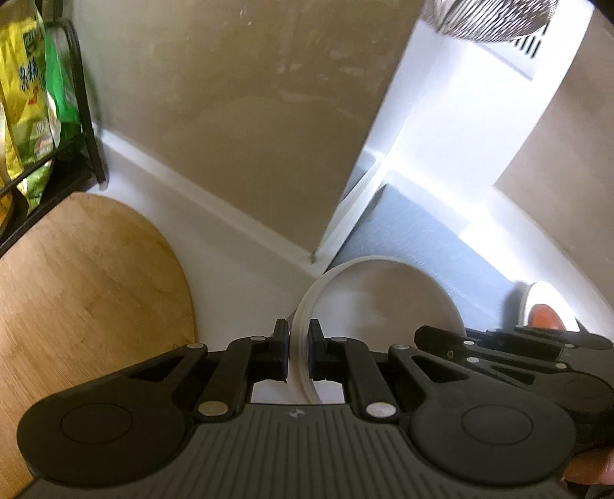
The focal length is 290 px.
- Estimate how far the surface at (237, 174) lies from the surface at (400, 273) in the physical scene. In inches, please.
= 5.6
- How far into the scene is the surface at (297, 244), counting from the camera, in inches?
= 9.3
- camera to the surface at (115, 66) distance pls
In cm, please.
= 19.1
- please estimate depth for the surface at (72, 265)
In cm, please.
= 21.1
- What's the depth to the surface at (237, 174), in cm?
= 21.5
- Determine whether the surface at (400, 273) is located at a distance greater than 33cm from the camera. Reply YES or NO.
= NO
